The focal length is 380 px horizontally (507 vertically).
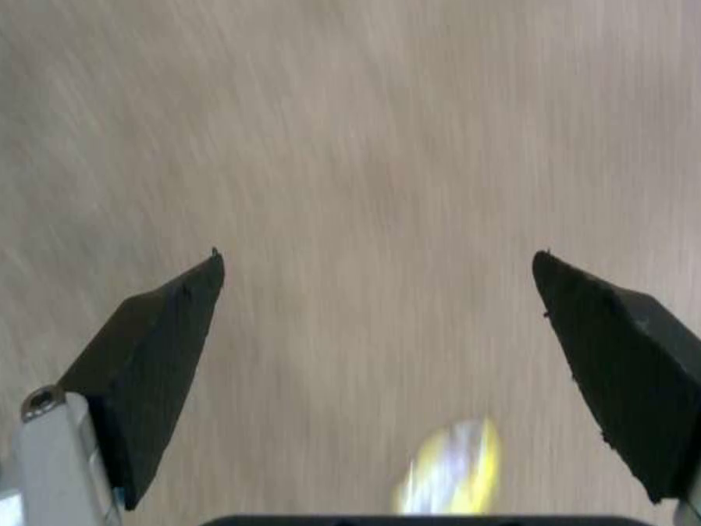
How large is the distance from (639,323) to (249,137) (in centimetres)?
38.2

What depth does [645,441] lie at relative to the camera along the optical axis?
8.2 centimetres

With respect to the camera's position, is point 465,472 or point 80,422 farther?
point 465,472

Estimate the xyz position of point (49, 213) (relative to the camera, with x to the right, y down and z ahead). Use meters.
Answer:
(-0.317, -0.039, 0.399)

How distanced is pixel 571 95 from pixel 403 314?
25.3cm

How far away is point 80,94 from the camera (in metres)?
0.416

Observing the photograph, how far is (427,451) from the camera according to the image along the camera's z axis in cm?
35.8

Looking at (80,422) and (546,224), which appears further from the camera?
(546,224)

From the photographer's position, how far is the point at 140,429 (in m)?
0.080

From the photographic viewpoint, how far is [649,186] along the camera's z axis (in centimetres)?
38.7

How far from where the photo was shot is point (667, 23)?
1.348 feet

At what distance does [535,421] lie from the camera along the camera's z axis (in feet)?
1.177

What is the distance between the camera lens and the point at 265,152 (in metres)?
0.404

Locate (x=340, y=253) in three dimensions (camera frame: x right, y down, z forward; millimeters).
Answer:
(-9, -7, 387)

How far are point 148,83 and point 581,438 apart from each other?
522 millimetres

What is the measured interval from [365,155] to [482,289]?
0.158 metres

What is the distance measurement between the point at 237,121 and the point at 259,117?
2.4 cm

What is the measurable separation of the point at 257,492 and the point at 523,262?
1.012 ft

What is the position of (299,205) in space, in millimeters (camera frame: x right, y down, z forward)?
(-52, -45, 395)

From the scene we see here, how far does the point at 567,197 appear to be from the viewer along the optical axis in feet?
1.273

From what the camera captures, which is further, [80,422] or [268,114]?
[268,114]
